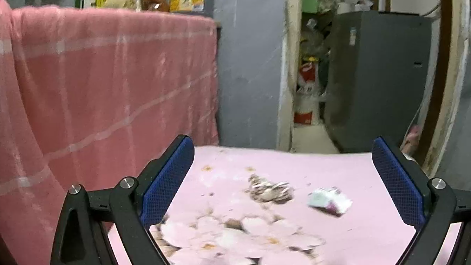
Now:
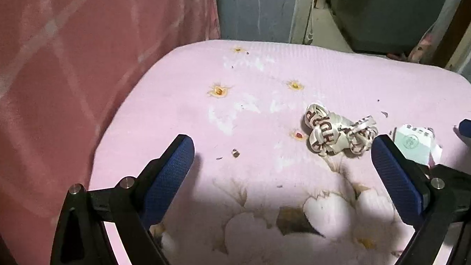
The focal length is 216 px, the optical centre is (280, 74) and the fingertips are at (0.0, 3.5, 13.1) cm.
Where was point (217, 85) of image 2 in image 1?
[206, 166]
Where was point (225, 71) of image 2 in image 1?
[211, 160]
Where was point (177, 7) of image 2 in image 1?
[187, 124]
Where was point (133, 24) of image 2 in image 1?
[162, 131]
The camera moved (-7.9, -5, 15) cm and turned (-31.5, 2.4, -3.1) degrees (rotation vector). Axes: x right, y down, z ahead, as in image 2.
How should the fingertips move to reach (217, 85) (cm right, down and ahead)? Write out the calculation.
Match in image 1: (206, 166)
Lens distortion: too large to triangulate
Depth by eye ≈ 17.5 cm
Right of the camera = (x - centre x) · depth / focal length = (217 - 280) · 17.5 / 216 = -5.1 cm
Down from the camera = (y - centre y) · depth / focal length = (85 - 74) · 17.5 / 216 = 0.9 cm
Offset = (right, down, depth) - fingertips = (-5.1, 0.9, 17.5) - (0.0, 3.5, 13.1) = (-5.1, -2.6, 4.4) cm
Between the fingers? no
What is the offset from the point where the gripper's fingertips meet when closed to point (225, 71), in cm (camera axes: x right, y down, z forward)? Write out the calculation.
Match in image 1: (211, 160)
Lens distortion: too large to triangulate
Depth by eye ≈ 18.9 cm
Right of the camera = (x - centre x) · depth / focal length = (225 - 280) · 18.9 / 216 = -4.8 cm
Down from the camera = (y - centre y) · depth / focal length = (71 - 74) · 18.9 / 216 = -0.3 cm
Offset = (right, down, depth) - fingertips = (-4.8, -0.3, 18.9) - (0.0, 3.5, 13.1) = (-4.8, -3.8, 5.8) cm
Between the fingers? no
